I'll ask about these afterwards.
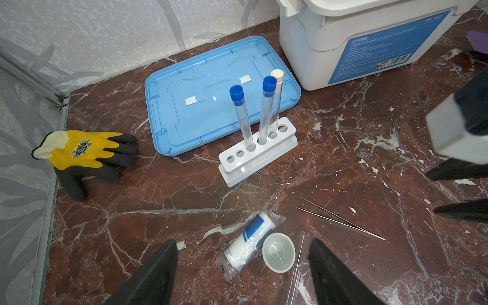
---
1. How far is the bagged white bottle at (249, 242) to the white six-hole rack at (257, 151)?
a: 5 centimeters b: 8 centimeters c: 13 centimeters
c: 13 centimeters
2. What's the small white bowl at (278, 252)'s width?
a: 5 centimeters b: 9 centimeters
a: 5 centimeters
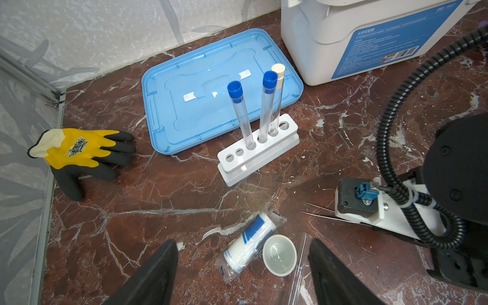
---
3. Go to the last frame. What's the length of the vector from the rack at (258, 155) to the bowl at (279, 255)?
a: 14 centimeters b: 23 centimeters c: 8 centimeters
a: 14 centimeters
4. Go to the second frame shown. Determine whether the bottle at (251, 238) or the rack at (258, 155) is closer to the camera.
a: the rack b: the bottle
b: the bottle
